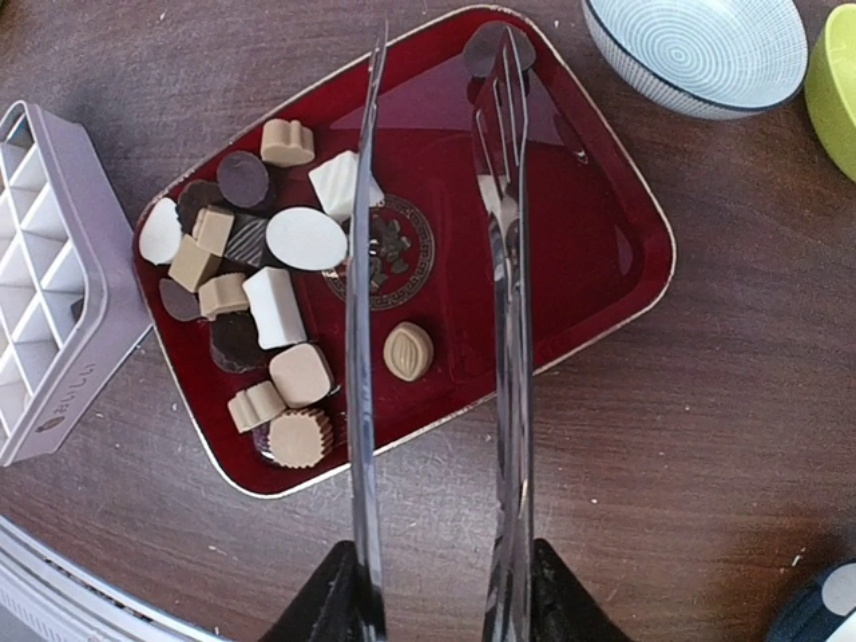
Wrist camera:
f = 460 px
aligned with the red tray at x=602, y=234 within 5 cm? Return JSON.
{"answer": false}

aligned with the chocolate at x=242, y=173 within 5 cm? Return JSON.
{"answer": false}

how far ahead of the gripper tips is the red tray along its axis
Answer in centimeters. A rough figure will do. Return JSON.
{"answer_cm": 13}

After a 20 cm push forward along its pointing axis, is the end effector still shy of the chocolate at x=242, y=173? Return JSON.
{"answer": false}

